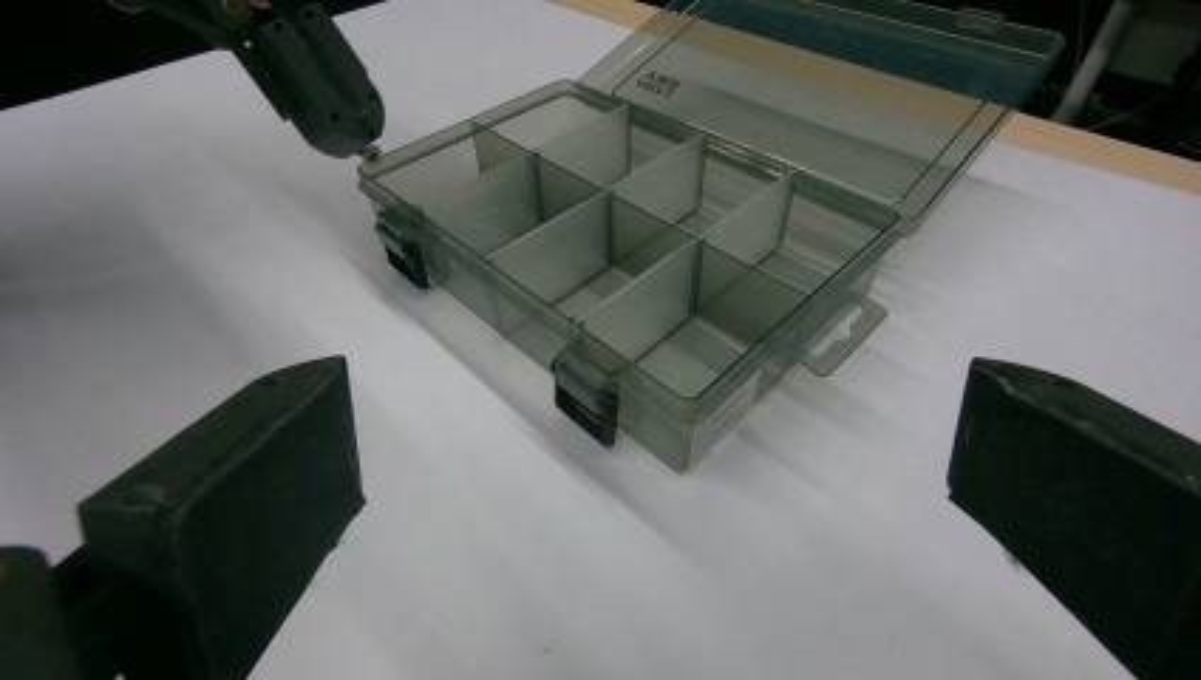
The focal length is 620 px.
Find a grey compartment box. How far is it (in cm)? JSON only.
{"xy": [752, 174], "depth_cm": 27.8}
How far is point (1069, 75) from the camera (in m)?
1.50
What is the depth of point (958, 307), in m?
0.26
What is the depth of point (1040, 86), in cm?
161.9
